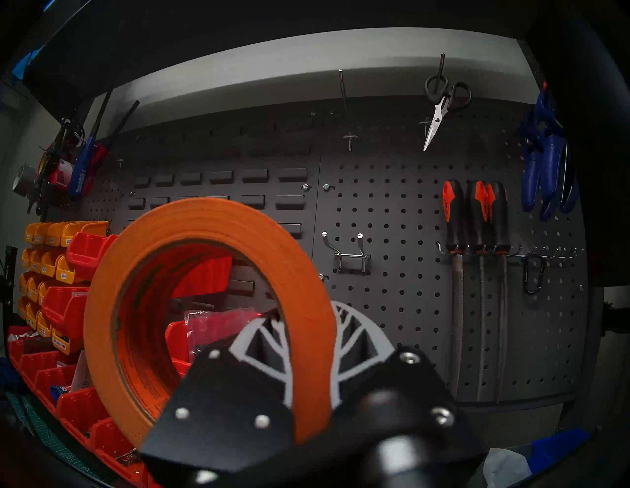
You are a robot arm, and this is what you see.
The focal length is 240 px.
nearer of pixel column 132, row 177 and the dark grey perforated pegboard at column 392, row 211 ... dark grey perforated pegboard at column 392, row 211
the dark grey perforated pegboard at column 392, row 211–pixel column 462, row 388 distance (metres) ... 0.279
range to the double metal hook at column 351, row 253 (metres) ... 0.374
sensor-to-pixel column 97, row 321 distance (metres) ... 0.083
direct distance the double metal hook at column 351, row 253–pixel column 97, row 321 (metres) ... 0.328
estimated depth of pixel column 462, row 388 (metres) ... 0.297
